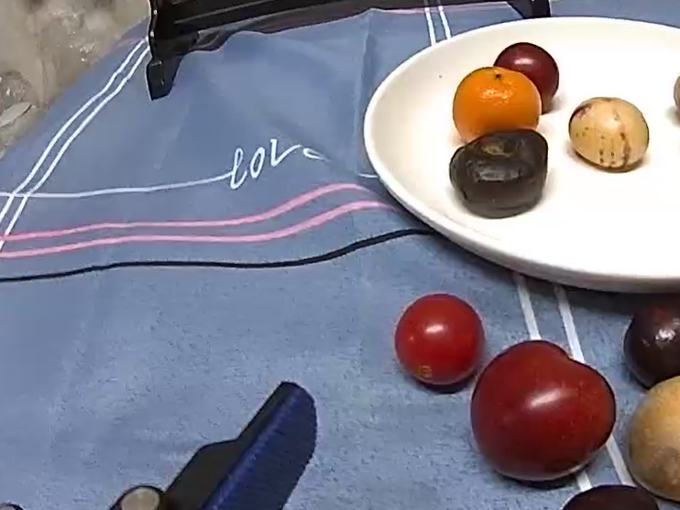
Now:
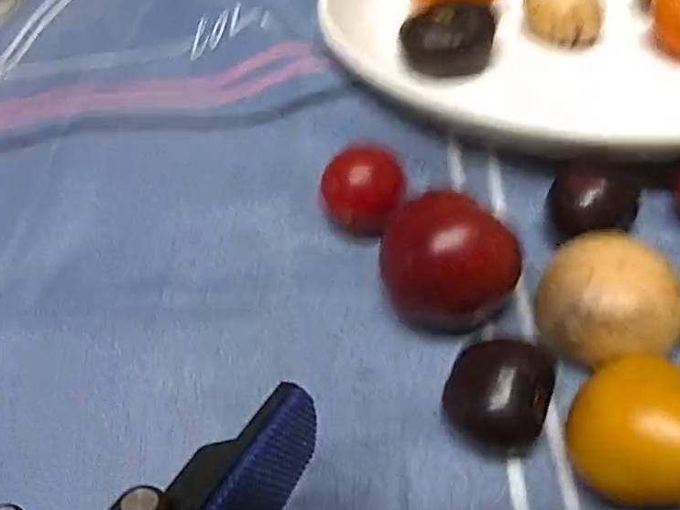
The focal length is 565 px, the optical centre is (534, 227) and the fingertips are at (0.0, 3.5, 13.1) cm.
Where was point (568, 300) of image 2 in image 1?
[666, 445]
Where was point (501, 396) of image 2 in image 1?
out of view
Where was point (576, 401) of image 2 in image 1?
out of view
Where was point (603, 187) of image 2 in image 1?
out of view
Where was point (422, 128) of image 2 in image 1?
[488, 269]
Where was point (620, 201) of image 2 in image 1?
out of view
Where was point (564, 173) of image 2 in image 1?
[640, 312]
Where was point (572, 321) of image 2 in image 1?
[672, 465]
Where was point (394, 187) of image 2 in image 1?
[474, 337]
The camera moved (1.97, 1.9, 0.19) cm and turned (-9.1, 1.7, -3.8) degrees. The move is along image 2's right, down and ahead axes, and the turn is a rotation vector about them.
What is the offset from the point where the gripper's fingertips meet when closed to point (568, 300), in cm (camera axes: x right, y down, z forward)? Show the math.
Match in image 1: (666, 445)
Lens distortion: too large to triangulate
Depth by eye: about 15.2 cm
Right of the camera = (x - centre x) * depth / focal length = (568 - 534) * 15.2 / 565 = 0.9 cm
Down from the camera = (y - centre y) * depth / focal length = (300 - 227) * 15.2 / 565 = 2.0 cm
From the fingertips = (right, down, depth) - fingertips = (0.9, 2.0, 15.2) - (0.0, 3.5, 13.1) = (0.9, -1.5, 2.1) cm
Between the fingers? no
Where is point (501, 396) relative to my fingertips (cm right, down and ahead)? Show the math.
Match in image 1: out of view, so can't triangulate
Depth by eye: about 13.4 cm
Right of the camera = (x - centre x) * depth / focal length = (501 - 534) * 13.4 / 565 = -0.8 cm
Down from the camera = (y - centre y) * depth / focal length = (396 - 227) * 13.4 / 565 = 4.0 cm
From the fingertips = (right, down, depth) - fingertips = (-0.8, 4.0, 13.4) - (0.0, 3.5, 13.1) = (-0.8, 0.5, 0.3) cm
Between the fingers? yes
